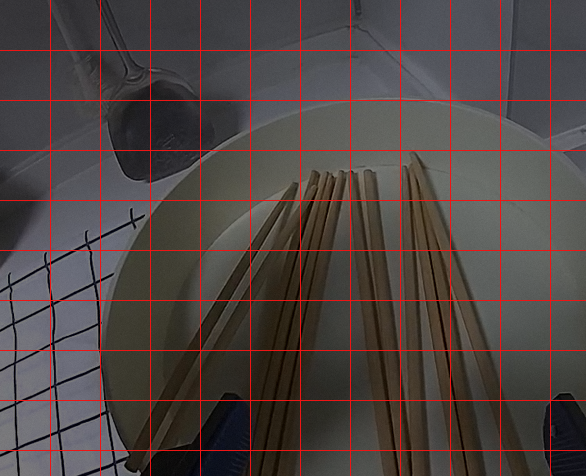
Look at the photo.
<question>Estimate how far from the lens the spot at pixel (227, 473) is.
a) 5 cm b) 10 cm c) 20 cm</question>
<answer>b) 10 cm</answer>
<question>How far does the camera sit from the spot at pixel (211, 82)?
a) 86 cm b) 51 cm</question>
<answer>b) 51 cm</answer>
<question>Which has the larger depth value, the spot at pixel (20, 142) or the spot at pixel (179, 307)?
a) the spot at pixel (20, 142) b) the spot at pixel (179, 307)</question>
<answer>a) the spot at pixel (20, 142)</answer>
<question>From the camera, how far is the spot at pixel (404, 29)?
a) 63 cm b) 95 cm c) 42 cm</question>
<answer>c) 42 cm</answer>
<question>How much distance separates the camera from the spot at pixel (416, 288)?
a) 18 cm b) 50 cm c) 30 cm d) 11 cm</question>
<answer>c) 30 cm</answer>
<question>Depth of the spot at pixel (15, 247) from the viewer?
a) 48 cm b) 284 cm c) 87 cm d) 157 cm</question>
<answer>a) 48 cm</answer>
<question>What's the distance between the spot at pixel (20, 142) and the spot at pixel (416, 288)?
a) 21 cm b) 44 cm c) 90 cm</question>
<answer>b) 44 cm</answer>
